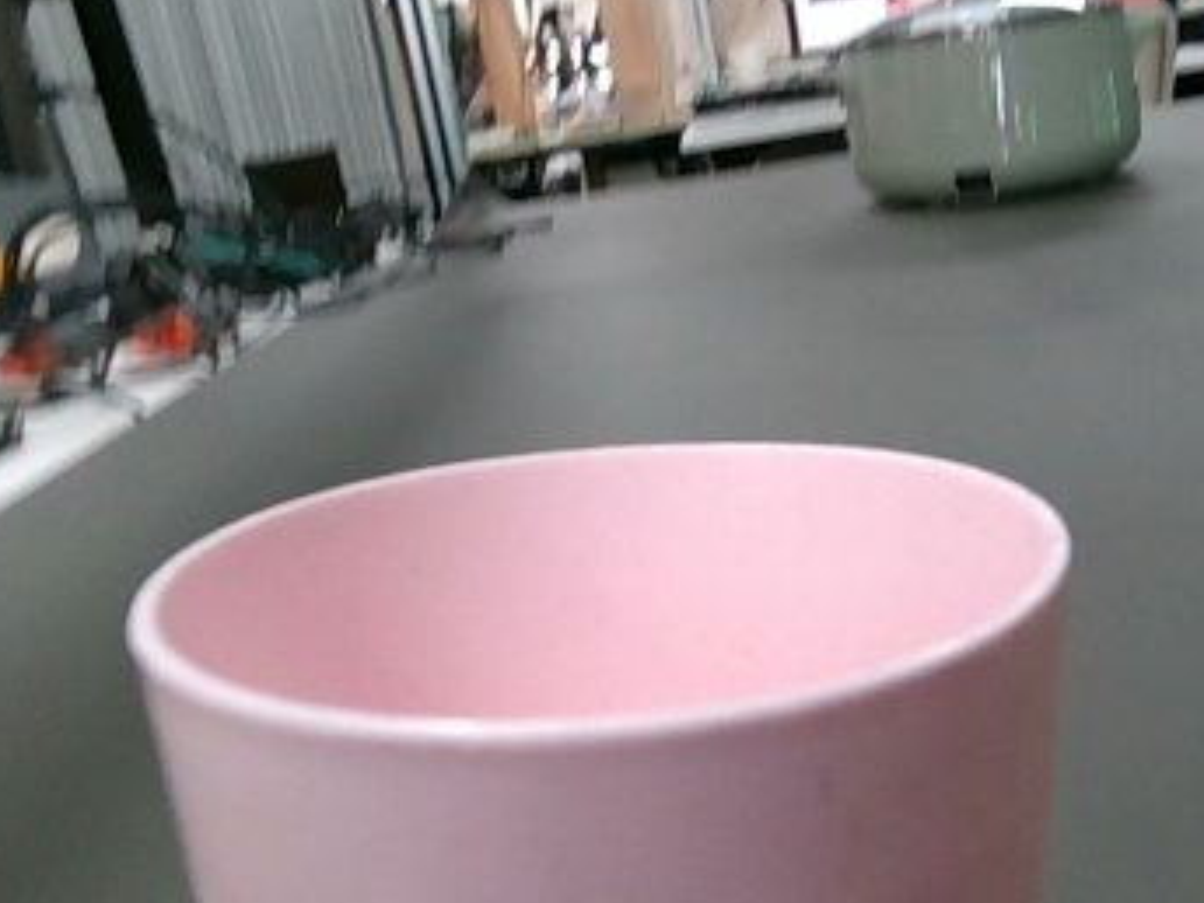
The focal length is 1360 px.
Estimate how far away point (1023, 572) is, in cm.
10.2
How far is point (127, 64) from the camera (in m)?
1.24
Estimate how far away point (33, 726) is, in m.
0.38
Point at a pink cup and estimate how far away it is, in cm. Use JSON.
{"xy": [610, 778], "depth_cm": 7.4}
